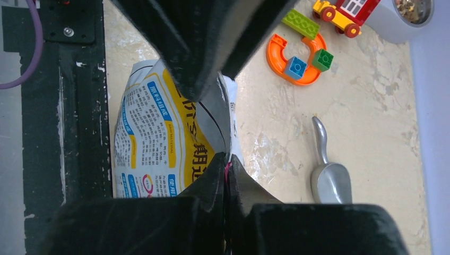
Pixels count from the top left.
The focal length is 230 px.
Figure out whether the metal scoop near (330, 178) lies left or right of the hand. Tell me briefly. Right, judging by the image.
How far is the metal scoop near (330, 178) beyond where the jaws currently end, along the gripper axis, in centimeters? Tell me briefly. The metal scoop near (330, 178) is 16.1 cm ahead.
